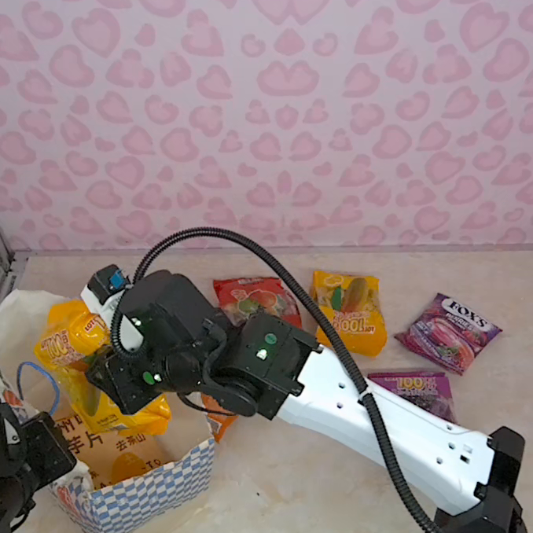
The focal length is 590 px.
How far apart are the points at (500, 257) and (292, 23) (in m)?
0.646
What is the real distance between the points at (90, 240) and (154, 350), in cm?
75.4
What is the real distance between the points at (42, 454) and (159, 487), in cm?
14.8
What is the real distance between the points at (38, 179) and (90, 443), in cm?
53.3
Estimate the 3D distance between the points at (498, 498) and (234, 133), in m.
0.782
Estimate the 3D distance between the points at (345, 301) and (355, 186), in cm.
24.6
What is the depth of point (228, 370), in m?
0.504
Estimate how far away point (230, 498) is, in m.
0.900
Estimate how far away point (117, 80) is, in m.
0.973
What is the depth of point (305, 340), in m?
0.523
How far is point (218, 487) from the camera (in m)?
0.908
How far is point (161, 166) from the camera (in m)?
1.101
